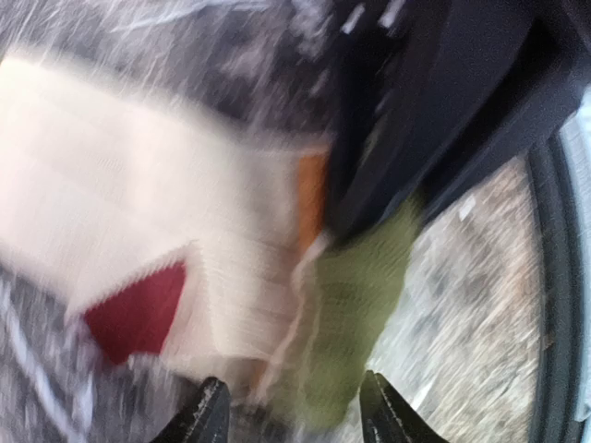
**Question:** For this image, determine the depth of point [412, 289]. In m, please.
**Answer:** 0.111 metres.

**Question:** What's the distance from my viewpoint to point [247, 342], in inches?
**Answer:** 3.9 inches.

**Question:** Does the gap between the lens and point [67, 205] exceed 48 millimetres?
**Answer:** Yep.

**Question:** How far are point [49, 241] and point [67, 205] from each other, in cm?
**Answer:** 1.5 centimetres.

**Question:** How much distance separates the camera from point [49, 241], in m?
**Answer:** 0.092 metres.

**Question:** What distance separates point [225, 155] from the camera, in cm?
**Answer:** 10.5 centimetres.

